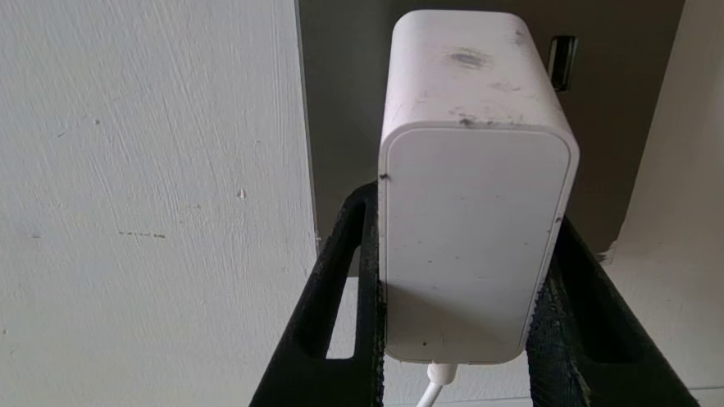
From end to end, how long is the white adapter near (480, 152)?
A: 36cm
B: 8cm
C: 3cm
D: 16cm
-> B
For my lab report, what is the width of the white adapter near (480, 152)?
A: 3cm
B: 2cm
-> A
